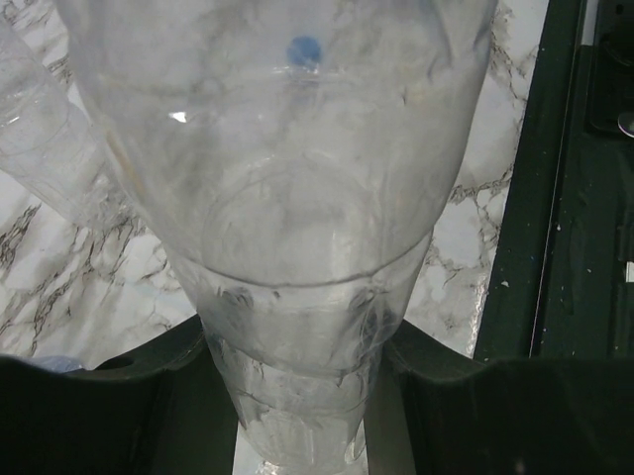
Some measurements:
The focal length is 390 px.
**Question:** What's the distance to the point at x=586, y=225 from the camera position? No need to be exact.
**Answer:** About 286 millimetres

**Question:** What's the length of the vector from the point at x=586, y=225 to the point at x=592, y=366? No need to be exact.
**Answer:** About 308 millimetres

**Question:** How far is the point at x=440, y=235 from where the picture was taken? No need to be exact.
**Answer:** About 293 millimetres

**Question:** Camera-to-point at x=32, y=284 range? No need to be exact.
**Answer:** About 306 millimetres

**Question:** What is the true 3D distance from the point at x=440, y=235 to the point at x=49, y=128? No need to be exact.
**Answer:** About 271 millimetres

**Question:** Tell me whether the point at x=498, y=26 is closer to the camera than the point at x=49, y=128.
**Answer:** No

**Question:** What distance is the point at x=618, y=39 from the camera at? No need to be exact.
**Answer:** About 343 millimetres

**Question:** Looking at this photo, what's the depth of the point at x=592, y=366? No need to be exact.
**Answer:** About 34 millimetres

